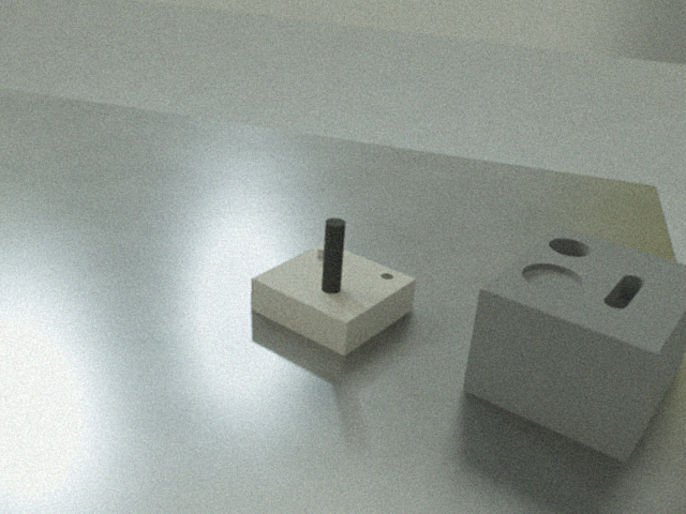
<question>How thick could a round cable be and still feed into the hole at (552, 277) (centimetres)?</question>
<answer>3.0 centimeters</answer>
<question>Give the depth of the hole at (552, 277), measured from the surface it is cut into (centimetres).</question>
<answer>0.4 centimeters</answer>
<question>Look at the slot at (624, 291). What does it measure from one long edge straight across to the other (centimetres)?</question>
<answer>1.1 centimeters</answer>
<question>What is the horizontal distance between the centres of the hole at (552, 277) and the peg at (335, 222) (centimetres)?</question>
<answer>11.6 centimeters</answer>
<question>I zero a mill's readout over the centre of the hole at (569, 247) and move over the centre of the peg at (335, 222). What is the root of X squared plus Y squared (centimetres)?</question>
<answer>12.5 centimeters</answer>
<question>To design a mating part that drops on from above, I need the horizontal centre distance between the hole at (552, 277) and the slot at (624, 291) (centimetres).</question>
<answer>3.4 centimeters</answer>
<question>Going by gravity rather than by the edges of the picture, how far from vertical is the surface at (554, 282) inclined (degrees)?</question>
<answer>90°</answer>
